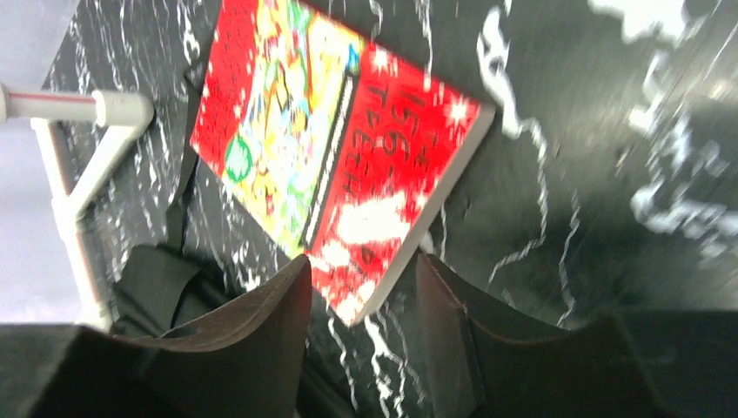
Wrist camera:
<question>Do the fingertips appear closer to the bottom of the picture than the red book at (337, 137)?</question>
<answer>Yes.</answer>
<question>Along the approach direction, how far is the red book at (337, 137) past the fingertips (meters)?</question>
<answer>0.078 meters.</answer>
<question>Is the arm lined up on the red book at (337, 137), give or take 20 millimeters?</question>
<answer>yes</answer>
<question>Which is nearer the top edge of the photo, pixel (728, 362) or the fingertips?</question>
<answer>The fingertips.</answer>
